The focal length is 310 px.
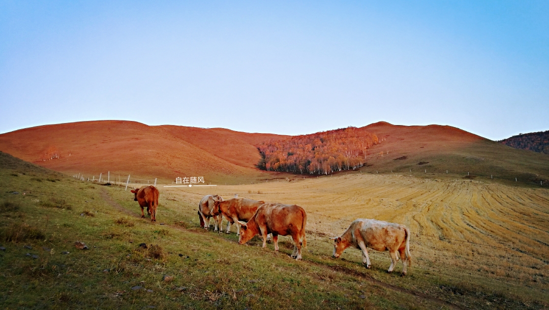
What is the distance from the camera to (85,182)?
116 feet

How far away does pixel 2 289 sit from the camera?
654 cm

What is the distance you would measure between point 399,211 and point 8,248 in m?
41.4

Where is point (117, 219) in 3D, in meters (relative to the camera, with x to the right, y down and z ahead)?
(-7.67, 3.17, 15.16)

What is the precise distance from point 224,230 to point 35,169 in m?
27.0

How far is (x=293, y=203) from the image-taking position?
44.5 meters

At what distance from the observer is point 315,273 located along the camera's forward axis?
438 inches

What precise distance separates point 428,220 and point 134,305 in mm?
36649

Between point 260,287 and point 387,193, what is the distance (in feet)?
185

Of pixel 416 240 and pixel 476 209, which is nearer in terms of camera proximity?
pixel 416 240

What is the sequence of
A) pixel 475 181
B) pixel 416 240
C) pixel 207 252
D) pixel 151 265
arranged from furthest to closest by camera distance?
pixel 475 181
pixel 416 240
pixel 207 252
pixel 151 265

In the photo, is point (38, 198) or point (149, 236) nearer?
point (149, 236)

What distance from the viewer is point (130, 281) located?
7.91 metres

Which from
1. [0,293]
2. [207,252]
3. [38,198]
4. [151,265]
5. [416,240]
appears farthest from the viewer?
[416,240]

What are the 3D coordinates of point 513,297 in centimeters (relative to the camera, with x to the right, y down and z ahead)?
(897, 533, 1163)

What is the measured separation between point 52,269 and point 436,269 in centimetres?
1676

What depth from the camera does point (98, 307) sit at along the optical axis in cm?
641

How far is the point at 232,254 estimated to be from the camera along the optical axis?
11953 mm

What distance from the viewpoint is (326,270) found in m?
12.1

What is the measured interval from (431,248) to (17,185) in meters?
29.8

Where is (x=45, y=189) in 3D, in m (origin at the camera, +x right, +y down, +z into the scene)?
(-16.46, 2.47, 22.28)

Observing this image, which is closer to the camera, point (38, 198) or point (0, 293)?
point (0, 293)

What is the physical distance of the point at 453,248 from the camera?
2367 centimetres
